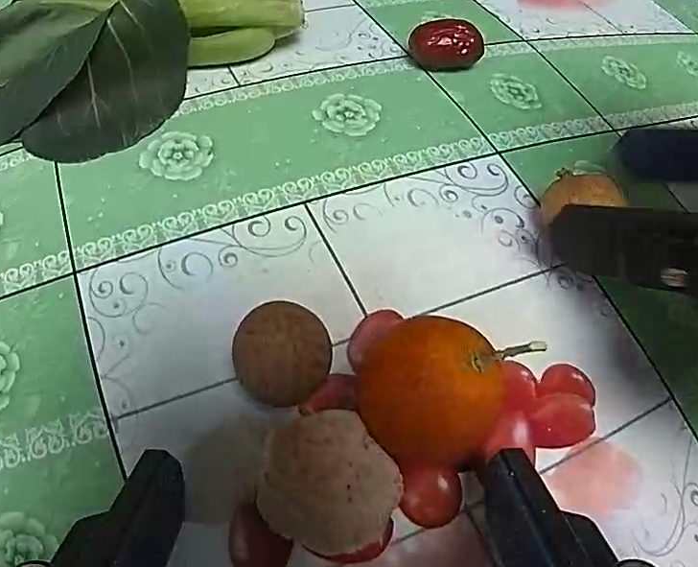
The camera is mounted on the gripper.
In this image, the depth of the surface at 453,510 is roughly 12.2 cm.
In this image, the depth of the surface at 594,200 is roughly 15.2 cm.
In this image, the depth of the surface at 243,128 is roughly 18.6 cm.
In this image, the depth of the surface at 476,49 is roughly 20.5 cm.
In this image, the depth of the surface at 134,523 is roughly 8.9 cm.
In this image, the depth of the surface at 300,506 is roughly 10.4 cm.
